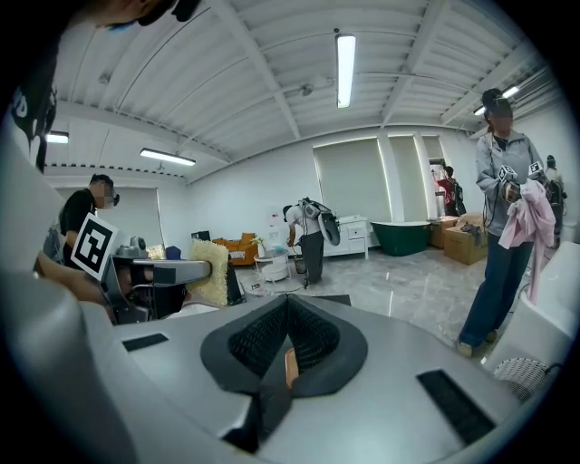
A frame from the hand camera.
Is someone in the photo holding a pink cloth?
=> Yes, the person on the right is holding a pink cloth.
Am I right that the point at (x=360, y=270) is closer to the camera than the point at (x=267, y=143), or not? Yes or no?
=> Yes
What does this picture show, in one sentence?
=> A wide, round-edged view from a gripper shows a bright room where several people are standing or working among furniture, boxes and a green bathtub.
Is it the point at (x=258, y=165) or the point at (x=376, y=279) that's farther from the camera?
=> Of the point at (x=258, y=165) and the point at (x=376, y=279), the more distant from the viewpoint is the point at (x=258, y=165).
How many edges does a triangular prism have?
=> A triangular prism has nine edges.
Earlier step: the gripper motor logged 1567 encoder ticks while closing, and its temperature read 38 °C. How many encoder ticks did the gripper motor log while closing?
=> 1567 encoder ticks
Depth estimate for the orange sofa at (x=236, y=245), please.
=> The range from the camera to the orange sofa at (x=236, y=245) is 3.25 m.
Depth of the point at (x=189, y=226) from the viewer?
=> In camera coordinates, the point at (x=189, y=226) has a depth of 3.80 m.
